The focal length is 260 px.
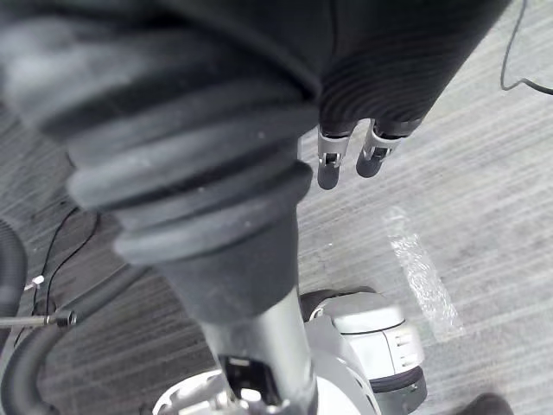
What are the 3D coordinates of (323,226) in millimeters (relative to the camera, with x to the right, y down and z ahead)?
(128, 22, 624)

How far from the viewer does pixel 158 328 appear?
29.30 inches

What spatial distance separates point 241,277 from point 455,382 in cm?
67.4

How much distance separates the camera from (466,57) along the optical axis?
8.6 cm

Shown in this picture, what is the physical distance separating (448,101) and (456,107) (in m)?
0.02

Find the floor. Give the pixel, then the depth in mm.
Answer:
[485,174], 537 mm

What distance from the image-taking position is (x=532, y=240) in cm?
50.2

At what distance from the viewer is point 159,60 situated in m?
0.04

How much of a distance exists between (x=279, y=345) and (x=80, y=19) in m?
0.11

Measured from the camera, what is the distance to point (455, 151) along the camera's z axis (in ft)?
1.83

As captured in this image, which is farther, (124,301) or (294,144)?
(124,301)

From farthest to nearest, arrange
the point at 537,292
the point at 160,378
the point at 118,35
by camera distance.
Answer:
the point at 160,378 > the point at 537,292 > the point at 118,35

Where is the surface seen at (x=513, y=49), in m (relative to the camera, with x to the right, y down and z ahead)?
(0.519, -0.358, 0.542)

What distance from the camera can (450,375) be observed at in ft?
1.72

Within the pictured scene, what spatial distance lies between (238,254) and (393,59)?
57 mm

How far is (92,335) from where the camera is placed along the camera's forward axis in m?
0.82

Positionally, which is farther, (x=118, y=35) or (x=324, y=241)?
(x=324, y=241)

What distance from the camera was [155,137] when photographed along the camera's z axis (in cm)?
4.5
